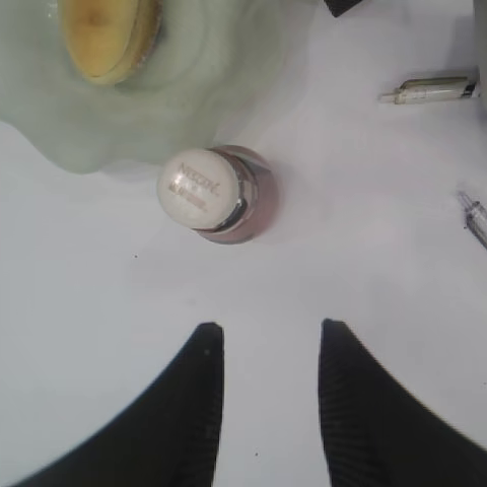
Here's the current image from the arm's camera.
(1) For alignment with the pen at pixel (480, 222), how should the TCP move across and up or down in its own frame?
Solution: 14.4 cm to the right and 4.6 cm down
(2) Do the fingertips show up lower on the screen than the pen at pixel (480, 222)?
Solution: yes
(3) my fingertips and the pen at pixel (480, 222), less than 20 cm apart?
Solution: no
